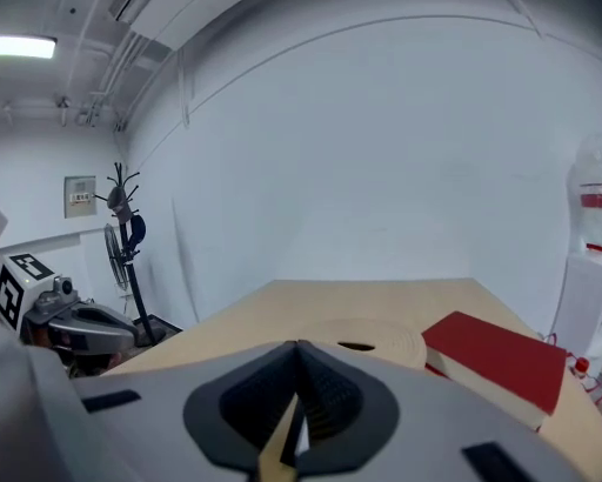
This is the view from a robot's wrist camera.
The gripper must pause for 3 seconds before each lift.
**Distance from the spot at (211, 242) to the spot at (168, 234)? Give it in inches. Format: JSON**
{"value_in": 28.6}

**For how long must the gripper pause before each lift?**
3 seconds

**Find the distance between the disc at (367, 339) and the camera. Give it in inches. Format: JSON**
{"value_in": 10.7}

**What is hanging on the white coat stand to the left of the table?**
The coat stand is black rather than white, and what appear to be caps or hats are hanging on it.

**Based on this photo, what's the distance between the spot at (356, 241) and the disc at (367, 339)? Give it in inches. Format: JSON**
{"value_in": 22.8}

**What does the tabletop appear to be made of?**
Wood or a wood-look laminate

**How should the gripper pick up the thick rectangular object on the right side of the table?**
It should grip the object firmly across its thickness so that its covers stay closed.

